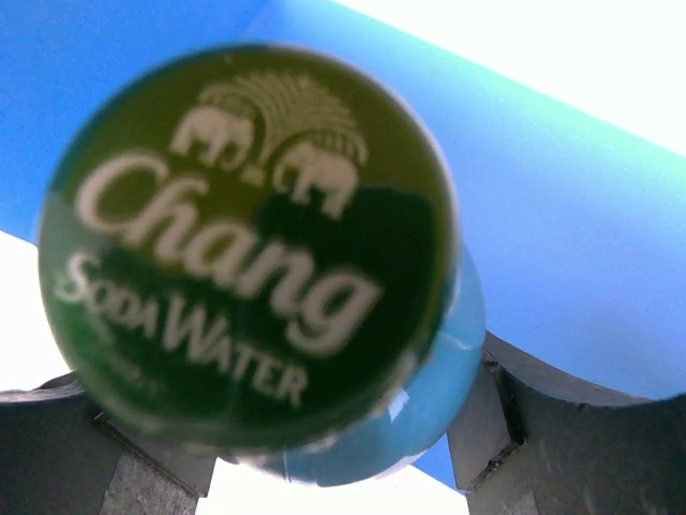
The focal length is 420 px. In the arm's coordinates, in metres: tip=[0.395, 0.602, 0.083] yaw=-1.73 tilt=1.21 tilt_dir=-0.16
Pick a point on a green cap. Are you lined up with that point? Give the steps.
Green cap: at (249, 240)
Where the gripper would land if lowered straight down: (336, 307)
Error right in the picture ≈ -0.011 m
Error up in the picture ≈ -0.007 m (measured parallel to the ground, though from here the point appears above the landing spot)
Picture right, in the arm's axes = (cos(yaw), sin(yaw)) = (cos(-1.73), sin(-1.73)) = (-0.159, -0.987)
Picture up, in the arm's axes = (-sin(yaw), cos(yaw)) = (0.987, -0.159)
Move = error right × picture right + error up × picture up = -0.011 × (-0.159, -0.987) + (-0.007) × (0.987, -0.159) = (-0.005, 0.012) m
Goal = tip + move = (0.395, 0.602) + (-0.005, 0.012) = (0.390, 0.614) m
Length of the move = √((-0.005)² + 0.012²) = 0.013 m
Lined up (within 0.02 m)? 0.013 < 0.02, so yes
